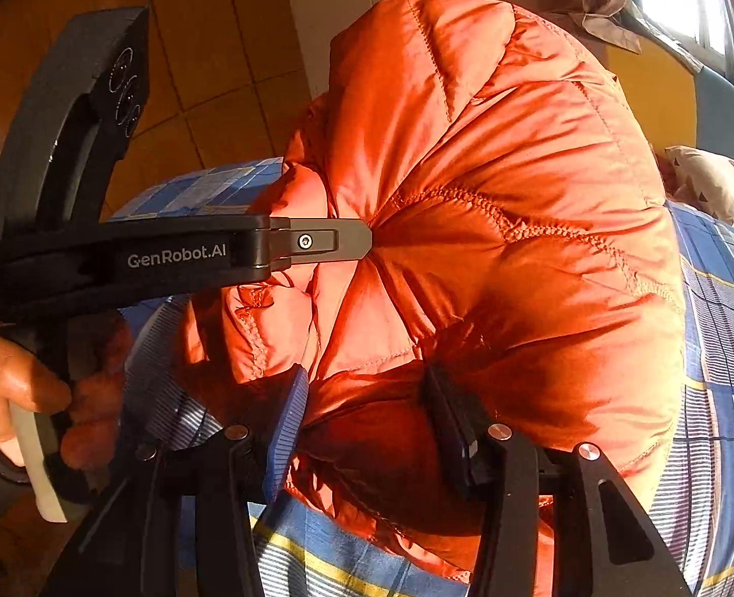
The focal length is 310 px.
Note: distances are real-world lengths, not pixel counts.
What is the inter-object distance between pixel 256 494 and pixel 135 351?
265 mm

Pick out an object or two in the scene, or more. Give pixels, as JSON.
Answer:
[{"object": "jacket", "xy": [493, 159]}, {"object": "plaid sheet", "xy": [722, 363]}, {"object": "pale pillow", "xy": [722, 185]}]

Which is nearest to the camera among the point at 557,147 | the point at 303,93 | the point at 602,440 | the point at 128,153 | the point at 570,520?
the point at 570,520

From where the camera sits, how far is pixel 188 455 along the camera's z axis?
6.9 cm

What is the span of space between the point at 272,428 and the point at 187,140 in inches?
44.57

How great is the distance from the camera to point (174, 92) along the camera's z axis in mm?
734

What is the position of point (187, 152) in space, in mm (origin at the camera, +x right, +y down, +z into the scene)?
(-620, -504, 871)

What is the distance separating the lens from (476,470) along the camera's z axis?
68mm

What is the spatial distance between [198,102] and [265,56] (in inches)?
16.58

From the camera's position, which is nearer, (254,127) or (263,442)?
(263,442)

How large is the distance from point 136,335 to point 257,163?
0.458m

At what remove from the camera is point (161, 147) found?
773mm

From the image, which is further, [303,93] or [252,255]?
[303,93]

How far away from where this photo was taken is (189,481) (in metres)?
0.062

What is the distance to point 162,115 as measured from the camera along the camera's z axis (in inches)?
28.77

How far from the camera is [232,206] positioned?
44.2 centimetres

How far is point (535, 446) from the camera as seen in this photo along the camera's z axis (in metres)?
0.069

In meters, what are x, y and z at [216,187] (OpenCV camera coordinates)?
(-0.298, -0.219, 0.544)
